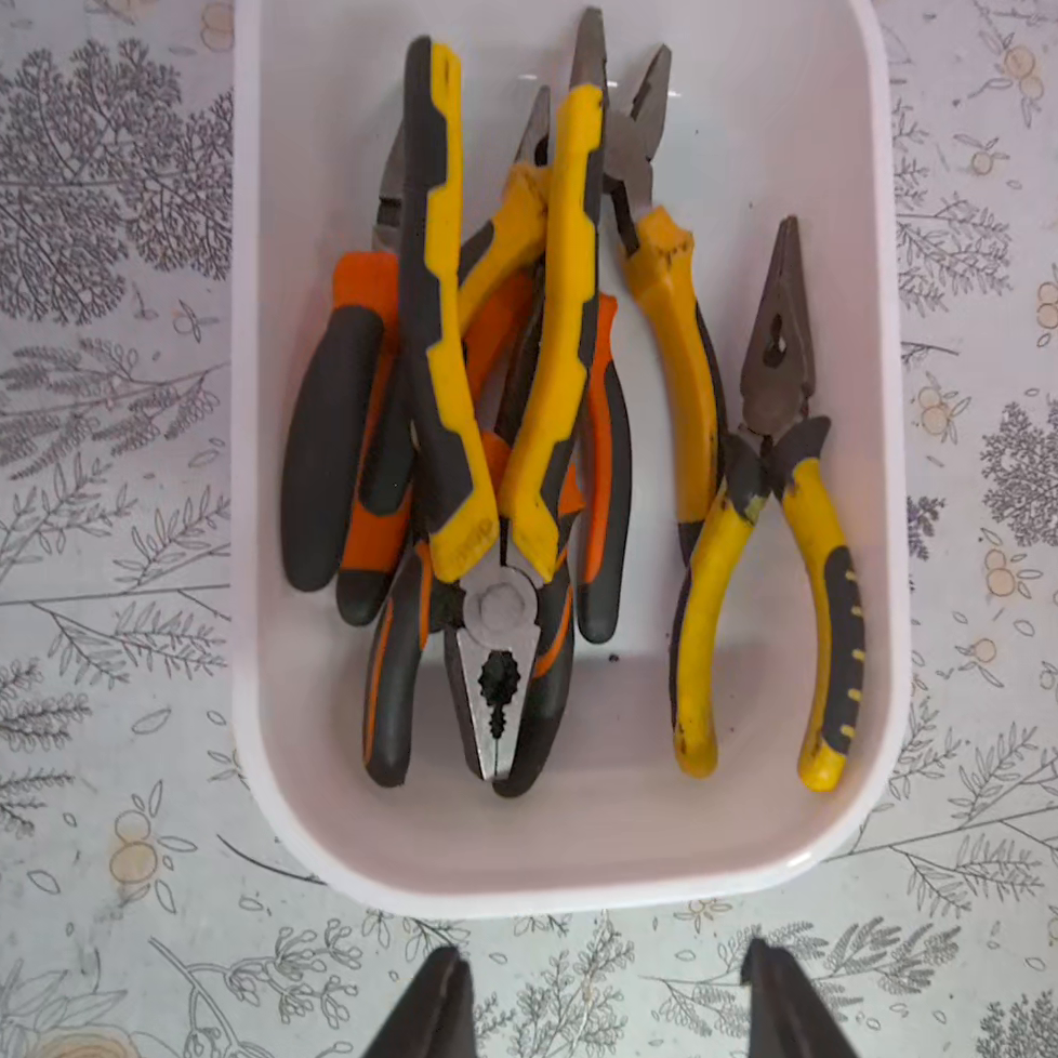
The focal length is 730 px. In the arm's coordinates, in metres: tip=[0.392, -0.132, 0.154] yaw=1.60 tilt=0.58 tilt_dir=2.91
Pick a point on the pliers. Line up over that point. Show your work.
Pliers: pixel (775, 462)
Where the gripper would land: (563, 780)
Gap right in the image ≈ 0.059 m
Gap up in the image ≈ 0.086 m
Image right, in the arm's axes = (cos(yaw), sin(yaw)) = (cos(1.60), sin(1.60)) = (-0.029, 1.000)
Image up, in the arm's axes = (-sin(yaw), cos(yaw)) = (-1.000, -0.029)
Move = gap right × image right + gap up × image up = 0.059 × (-0.029, 1.000) + 0.086 × (-1.000, -0.029) = (-0.088, 0.057) m
New position = tip + move = (0.392, -0.132) + (-0.088, 0.057) = (0.304, -0.075) m
Length of the move = √((-0.088)² + 0.057²) = 0.105 m
Lined up before moving (within 0.02 m)? 0.105 ≥ 0.02, so no
